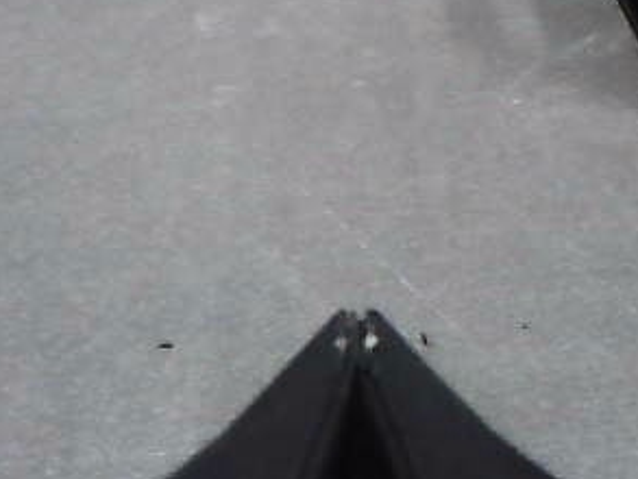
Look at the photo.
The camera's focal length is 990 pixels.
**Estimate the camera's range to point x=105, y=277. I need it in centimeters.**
30.3 cm.

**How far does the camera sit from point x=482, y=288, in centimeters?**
28.9 cm.

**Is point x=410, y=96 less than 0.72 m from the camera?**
Yes.

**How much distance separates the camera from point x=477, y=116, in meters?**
0.357 m.

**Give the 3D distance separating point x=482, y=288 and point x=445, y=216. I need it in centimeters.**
3.4 cm.

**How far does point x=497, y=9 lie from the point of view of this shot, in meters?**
0.418 m.

